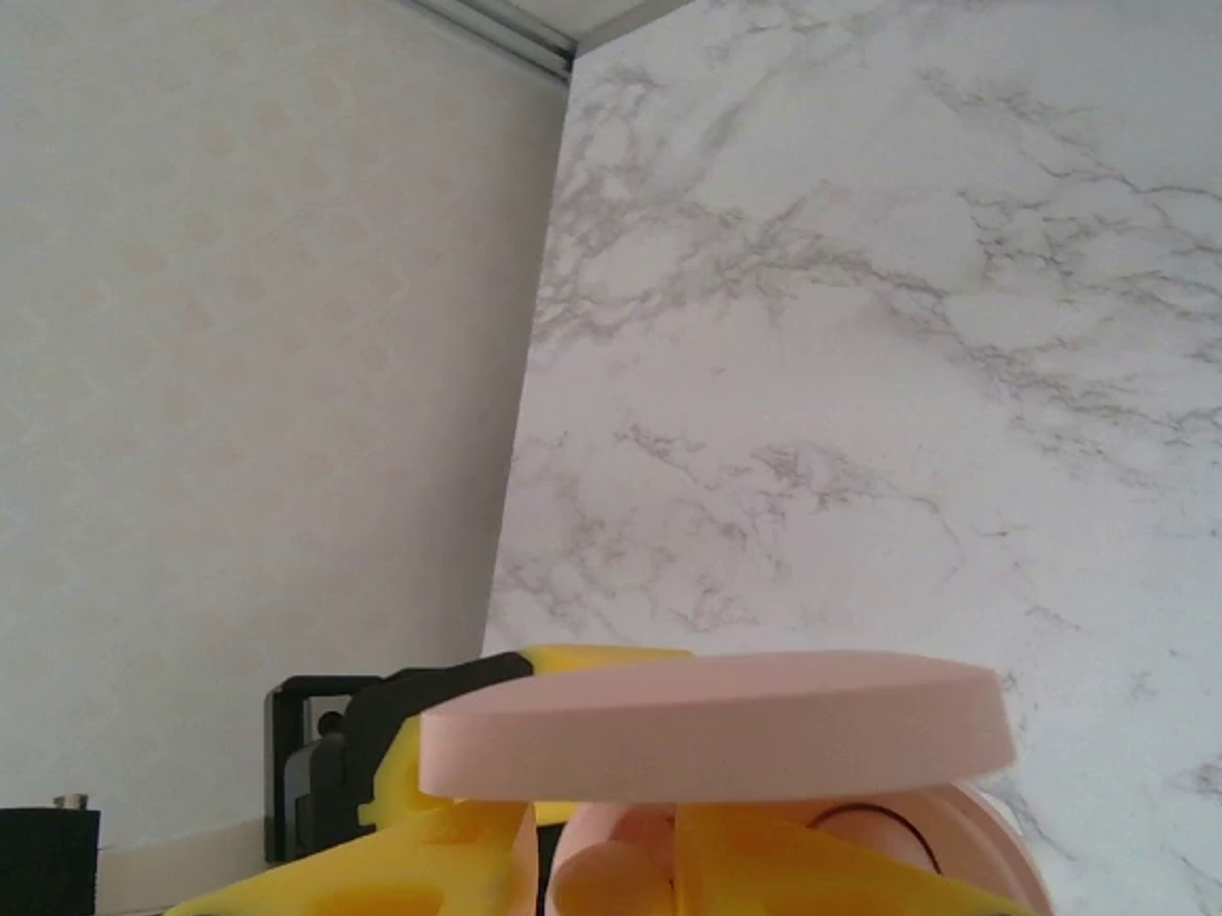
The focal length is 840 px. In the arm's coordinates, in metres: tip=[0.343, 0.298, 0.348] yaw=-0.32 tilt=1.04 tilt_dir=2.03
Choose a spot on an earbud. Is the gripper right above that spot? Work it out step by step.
Earbud: at (611, 898)
Spot straight below the gripper: (673, 820)
Gap right in the picture ≈ -0.007 m
Gap up in the picture ≈ -0.010 m
Picture right, in the arm's axes = (cos(yaw), sin(yaw)) = (cos(-0.32), sin(-0.32)) = (0.949, -0.315)
Picture up, in the arm's axes = (-sin(yaw), cos(yaw)) = (0.315, 0.949)
Move = gap right × picture right + gap up × picture up = -0.007 × (0.949, -0.315) + (-0.010) × (0.315, 0.949) = (-0.010, -0.007) m
Goal = tip + move = (0.343, 0.298) + (-0.010, -0.007) = (0.333, 0.291) m
Distance to move = √((-0.010)² + (-0.007)²) = 0.012 m
Lined up (within 0.02 m)? 0.012 < 0.02, so yes
